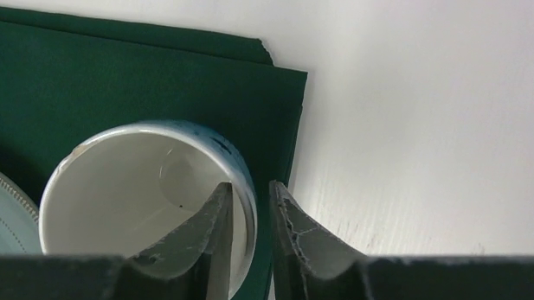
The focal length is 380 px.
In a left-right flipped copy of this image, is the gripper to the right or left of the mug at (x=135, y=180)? left
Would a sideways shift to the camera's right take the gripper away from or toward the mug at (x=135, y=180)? away from
